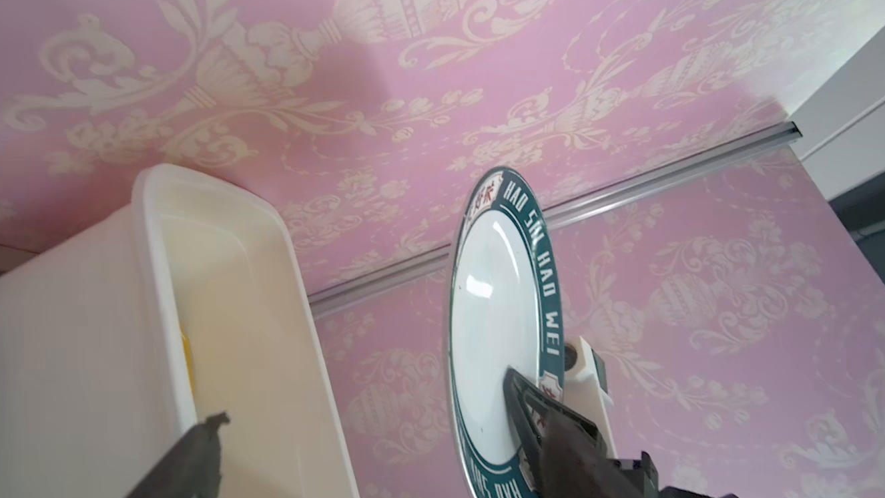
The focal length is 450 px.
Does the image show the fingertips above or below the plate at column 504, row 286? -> Below.
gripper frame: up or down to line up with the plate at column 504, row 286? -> Down.
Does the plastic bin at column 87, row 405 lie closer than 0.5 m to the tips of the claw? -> Yes.
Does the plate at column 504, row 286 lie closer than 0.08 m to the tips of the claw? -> No.
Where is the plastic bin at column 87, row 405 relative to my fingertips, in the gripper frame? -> 0.188 m to the left, then 0.161 m down, then 0.141 m forward.
